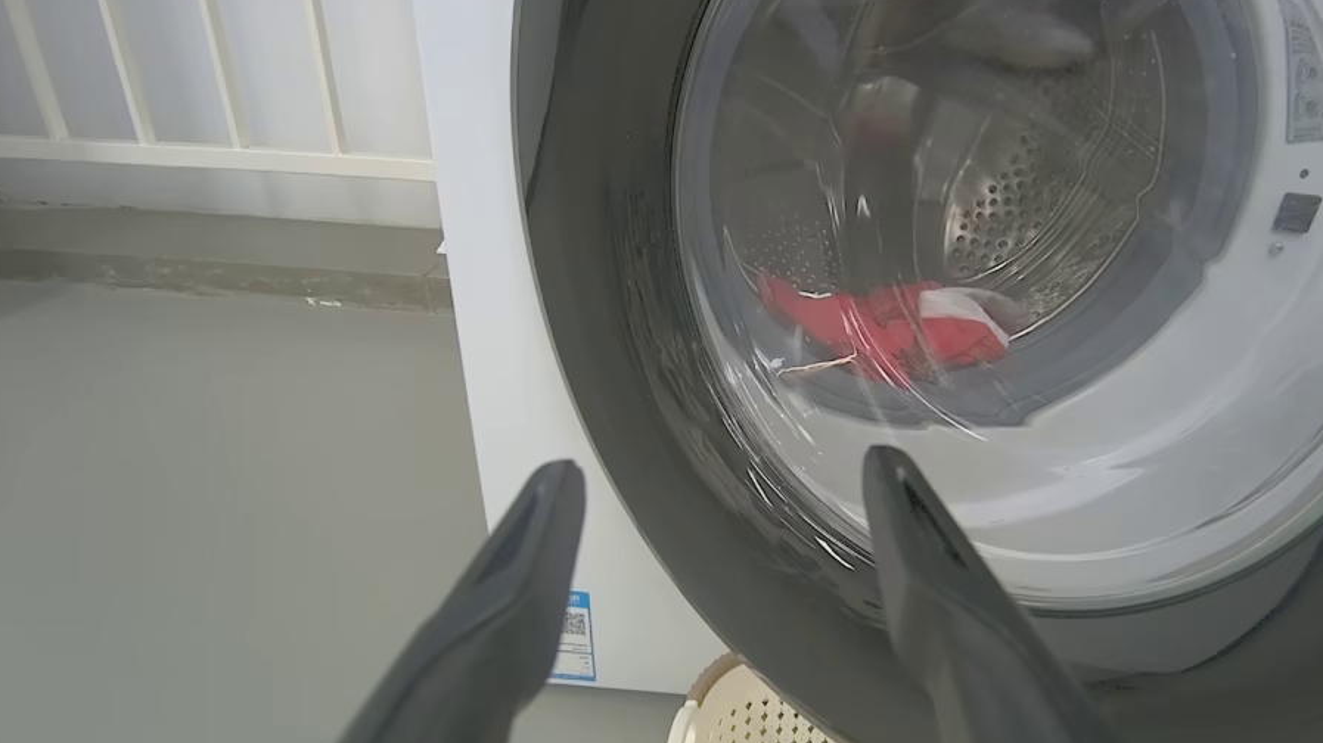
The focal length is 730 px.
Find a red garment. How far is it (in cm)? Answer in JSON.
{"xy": [859, 328], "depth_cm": 47.4}
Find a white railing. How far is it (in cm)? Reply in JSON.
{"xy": [269, 162], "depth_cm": 102.1}
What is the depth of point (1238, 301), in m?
0.41
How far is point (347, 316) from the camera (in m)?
1.06
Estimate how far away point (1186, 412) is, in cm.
44.5
